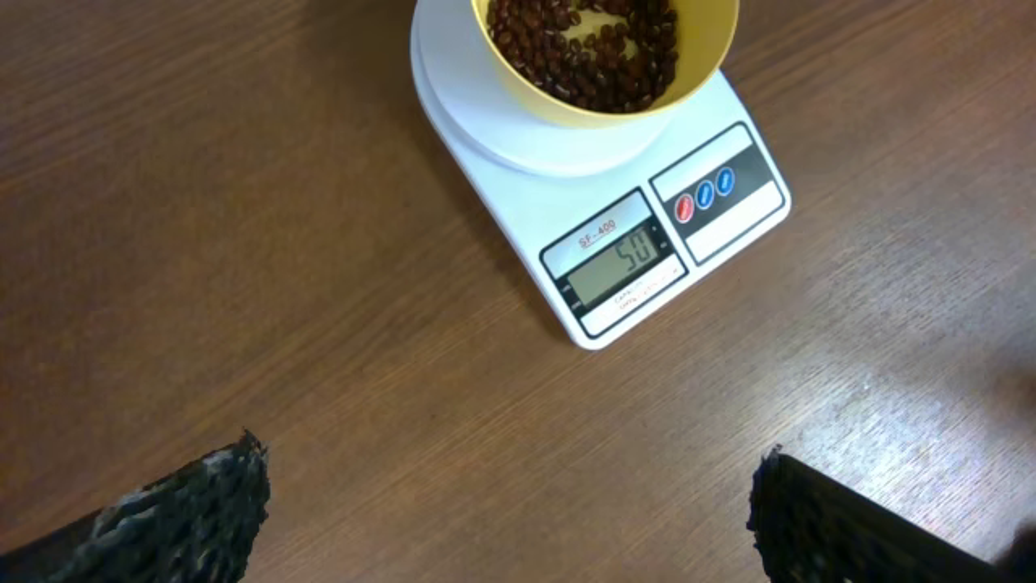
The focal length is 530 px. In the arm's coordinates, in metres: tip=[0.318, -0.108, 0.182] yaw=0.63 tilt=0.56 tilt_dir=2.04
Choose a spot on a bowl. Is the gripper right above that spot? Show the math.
Bowl: pixel (706, 23)
Where the gripper would land: (479, 389)
Offset right in the image ~ 0.098 m
Offset up in the image ~ 0.171 m
Image right, in the arm's axes = (cos(yaw), sin(yaw)) = (cos(0.63), sin(0.63)) = (0.808, 0.589)
Image up, in the arm's axes = (-sin(yaw), cos(yaw)) = (-0.589, 0.808)
Move = offset right * image right + offset up * image up = 0.098 * (0.808, 0.589) + 0.171 * (-0.589, 0.808) = (-0.022, 0.196) m
New position = tip + move = (0.318, -0.108) + (-0.022, 0.196) = (0.296, 0.088) m
Distance to move = sqrt((-0.022)**2 + 0.196**2) = 0.197 m
Lined up (within 0.02 m)? 0.197 >= 0.02, so no
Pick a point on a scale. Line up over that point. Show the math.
Scale: pixel (632, 203)
Where the gripper would land: (479, 389)
Offset right in the image ~ 0.079 m
Offset up in the image ~ 0.100 m
Image right, in the arm's axes = (cos(yaw), sin(yaw)) = (cos(0.63), sin(0.63)) = (0.808, 0.589)
Image up, in the arm's axes = (-sin(yaw), cos(yaw)) = (-0.589, 0.808)
Move = offset right * image right + offset up * image up = 0.079 * (0.808, 0.589) + 0.100 * (-0.589, 0.808) = (0.005, 0.127) m
New position = tip + move = (0.318, -0.108) + (0.005, 0.127) = (0.323, 0.019) m
Distance to move = sqrt(0.005**2 + 0.127**2) = 0.127 m
Already lined up (within 0.02 m)? 0.127 >= 0.02, so no
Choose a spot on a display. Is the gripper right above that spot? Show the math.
Display: pixel (624, 259)
Where the gripper would land: (479, 389)
Offset right in the image ~ 0.075 m
Offset up in the image ~ 0.070 m
Image right, in the arm's axes = (cos(yaw), sin(yaw)) = (cos(0.63), sin(0.63)) = (0.808, 0.589)
Image up, in the arm's axes = (-sin(yaw), cos(yaw)) = (-0.589, 0.808)
Move = offset right * image right + offset up * image up = 0.075 * (0.808, 0.589) + 0.070 * (-0.589, 0.808) = (0.019, 0.101) m
New position = tip + move = (0.318, -0.108) + (0.019, 0.101) = (0.337, -0.007) m
Distance to move = sqrt(0.019**2 + 0.101**2) = 0.103 m
Lined up (within 0.02 m)? 0.103 >= 0.02, so no
